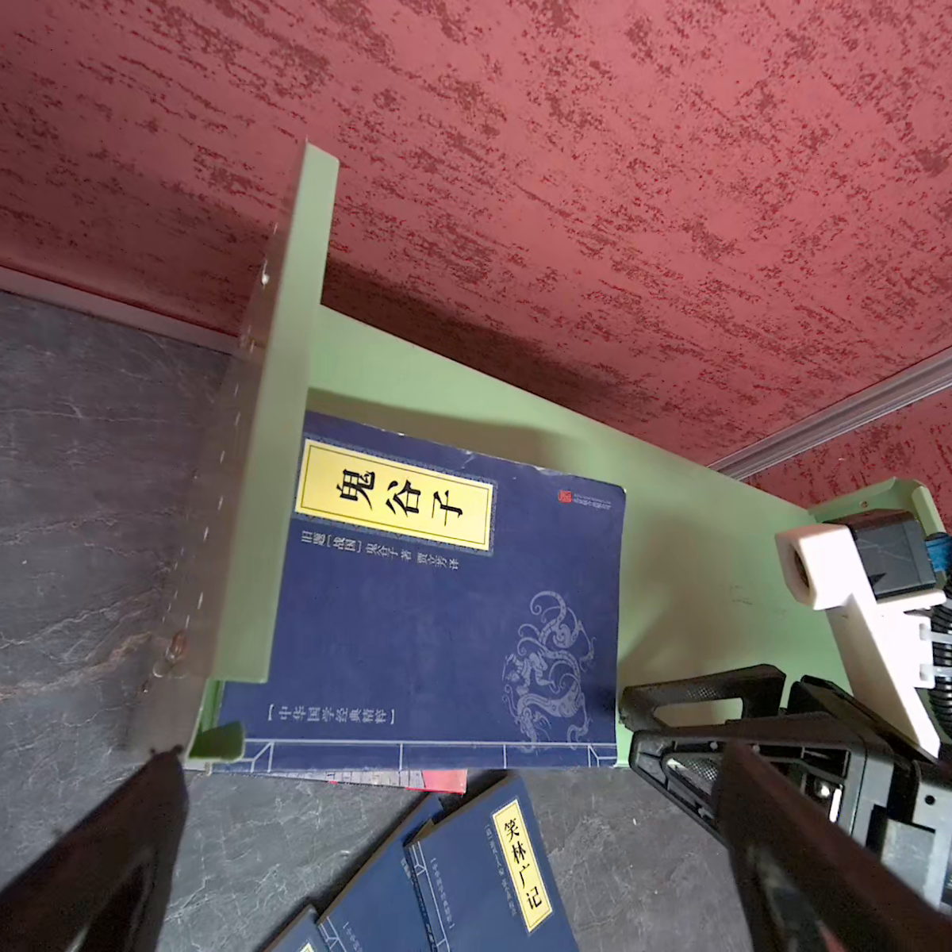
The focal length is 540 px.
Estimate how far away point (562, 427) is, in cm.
34.6
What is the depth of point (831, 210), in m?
0.474
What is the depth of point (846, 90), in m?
0.381
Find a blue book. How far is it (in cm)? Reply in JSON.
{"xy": [443, 642], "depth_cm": 23.1}
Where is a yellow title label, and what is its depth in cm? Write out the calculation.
Pixel: (364, 490)
Edges: (389, 530), (404, 463)
Size in the image = sqrt((404 - 389)^2 + (530 - 463)^2) = 69 px
Real size ≈ 3.0 cm
Depth = focal length * real size / size in the image = 540 * 3.0 / 69 = 23.5 cm
